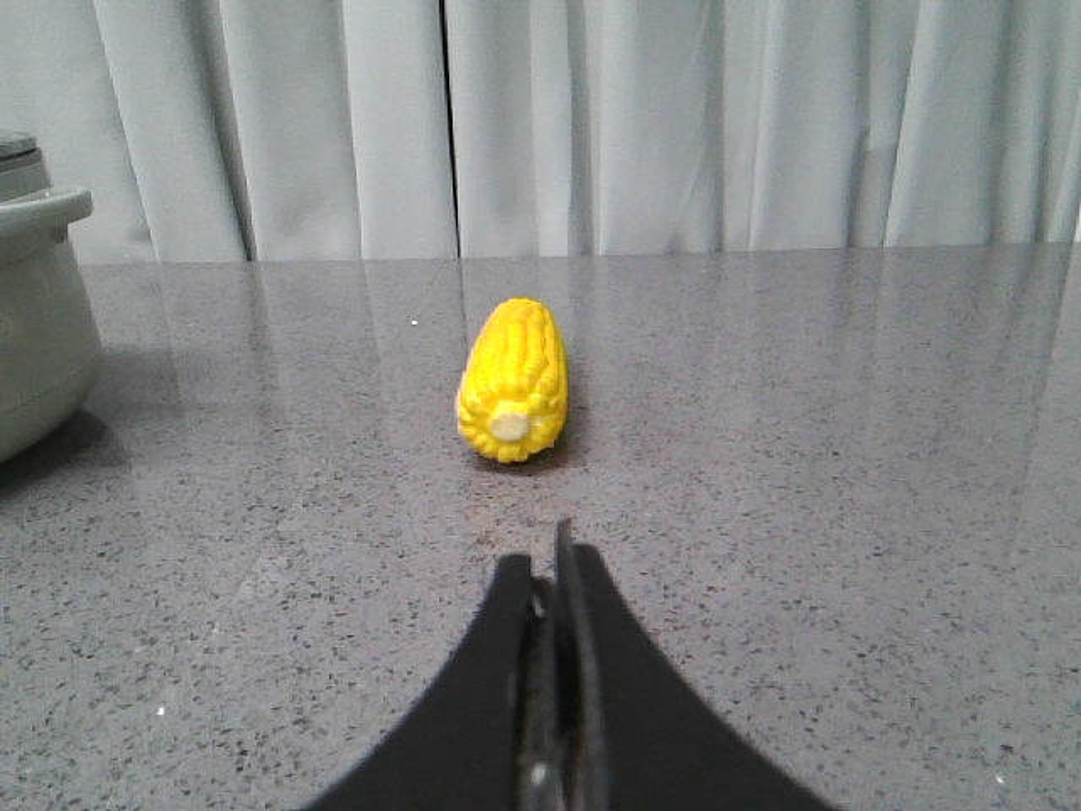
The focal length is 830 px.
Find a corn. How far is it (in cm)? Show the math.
Position in the image: (512, 392)
Endpoints: (461, 380), (566, 380)
Size in pixels = 566 − 461 = 105 px
True size ≈ 4.8 cm
Distance = focal length × true size ÷ size in pixels = 830 × 4.8 ÷ 105 = 37.9 cm
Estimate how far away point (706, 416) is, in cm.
42.4
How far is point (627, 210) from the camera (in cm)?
75.7
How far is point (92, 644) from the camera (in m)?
0.272
